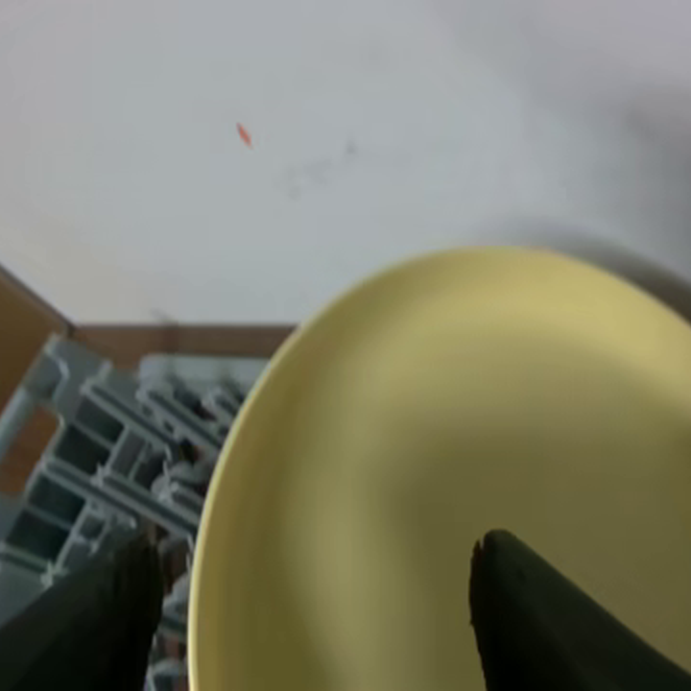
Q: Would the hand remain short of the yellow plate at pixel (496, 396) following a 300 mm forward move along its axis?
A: No
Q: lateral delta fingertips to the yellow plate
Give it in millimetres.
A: 66 mm to the right
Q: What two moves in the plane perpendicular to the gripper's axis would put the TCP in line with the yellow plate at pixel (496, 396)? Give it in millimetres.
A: 66 mm to the right, 38 mm down
